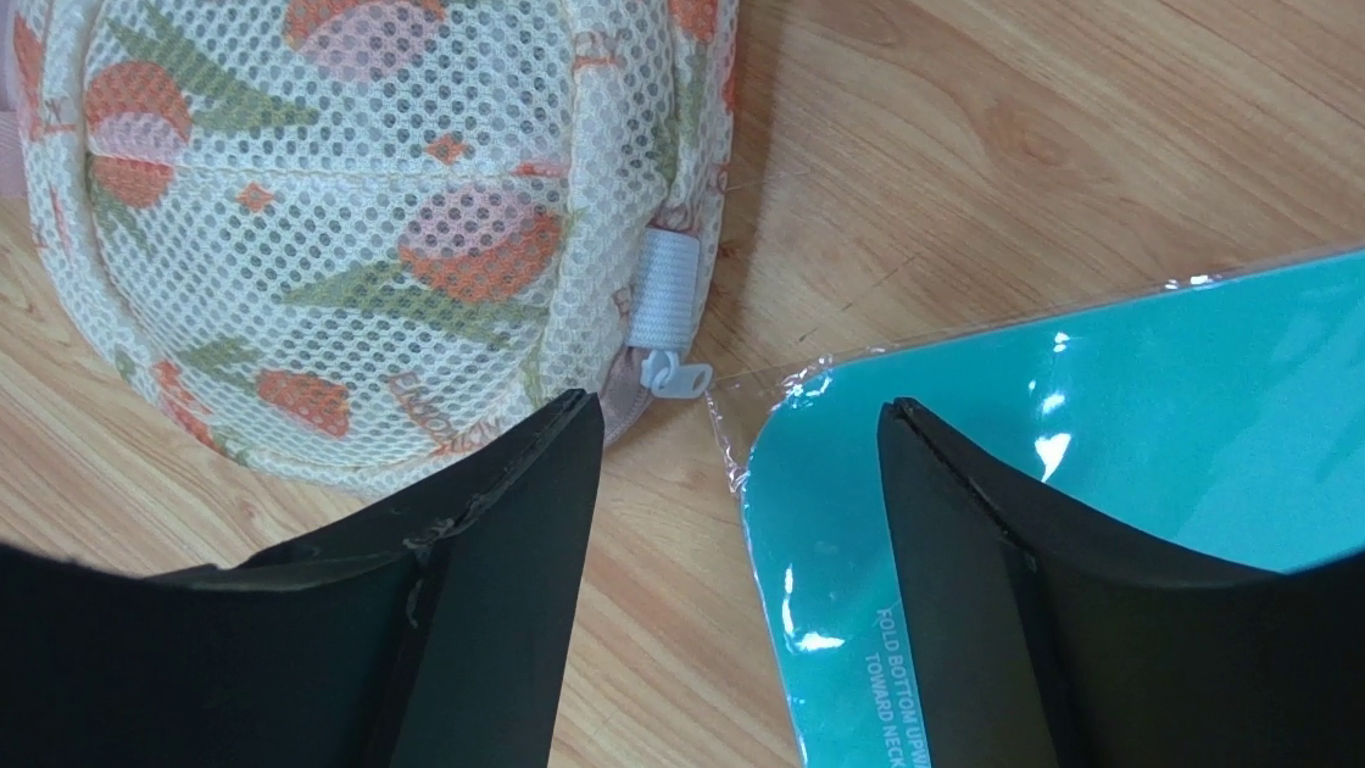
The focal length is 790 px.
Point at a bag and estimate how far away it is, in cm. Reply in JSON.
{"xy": [377, 89], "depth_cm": 13.4}
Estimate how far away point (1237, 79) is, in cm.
15.2
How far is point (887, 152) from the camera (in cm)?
16.8
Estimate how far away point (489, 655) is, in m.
0.089
